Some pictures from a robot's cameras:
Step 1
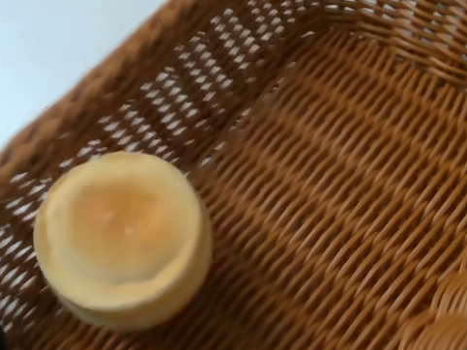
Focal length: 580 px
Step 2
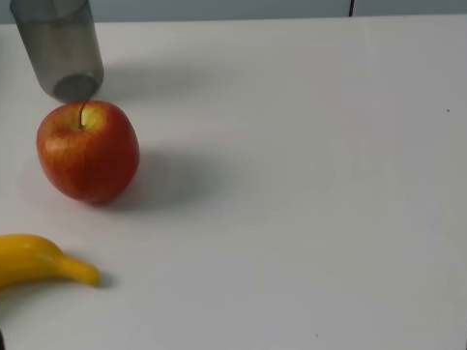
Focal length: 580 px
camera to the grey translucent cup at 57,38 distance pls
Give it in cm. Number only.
52.5

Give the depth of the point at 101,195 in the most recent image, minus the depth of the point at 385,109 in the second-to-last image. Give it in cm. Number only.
17.2

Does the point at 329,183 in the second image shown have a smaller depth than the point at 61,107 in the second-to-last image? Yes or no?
no

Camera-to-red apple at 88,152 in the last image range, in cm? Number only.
43.4

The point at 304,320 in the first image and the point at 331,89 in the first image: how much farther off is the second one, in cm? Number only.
5.1

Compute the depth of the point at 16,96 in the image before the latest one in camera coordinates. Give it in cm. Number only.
32.9

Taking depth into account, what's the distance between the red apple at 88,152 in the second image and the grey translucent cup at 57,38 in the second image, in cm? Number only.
14.8

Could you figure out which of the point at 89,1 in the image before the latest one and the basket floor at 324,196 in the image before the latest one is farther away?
point at 89,1 in the image before the latest one

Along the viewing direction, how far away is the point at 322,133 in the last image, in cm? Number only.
52.4

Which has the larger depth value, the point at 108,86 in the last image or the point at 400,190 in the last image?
point at 108,86 in the last image

